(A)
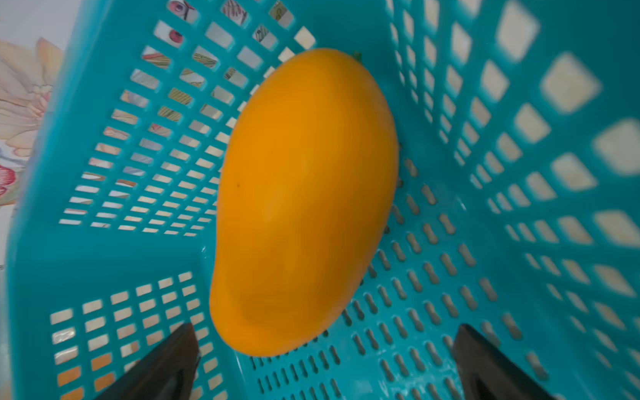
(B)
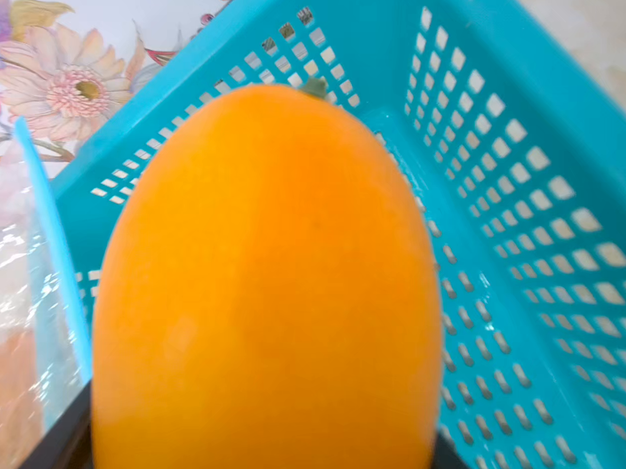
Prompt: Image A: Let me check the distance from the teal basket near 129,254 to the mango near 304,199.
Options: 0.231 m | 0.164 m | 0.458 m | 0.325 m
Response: 0.164 m

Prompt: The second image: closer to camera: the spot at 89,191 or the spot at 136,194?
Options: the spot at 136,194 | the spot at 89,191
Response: the spot at 136,194

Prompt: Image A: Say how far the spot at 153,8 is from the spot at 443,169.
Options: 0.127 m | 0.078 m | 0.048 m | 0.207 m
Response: 0.127 m

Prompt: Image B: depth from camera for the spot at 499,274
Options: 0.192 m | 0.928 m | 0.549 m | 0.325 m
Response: 0.192 m

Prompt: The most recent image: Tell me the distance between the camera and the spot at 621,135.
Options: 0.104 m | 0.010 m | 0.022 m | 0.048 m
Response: 0.104 m

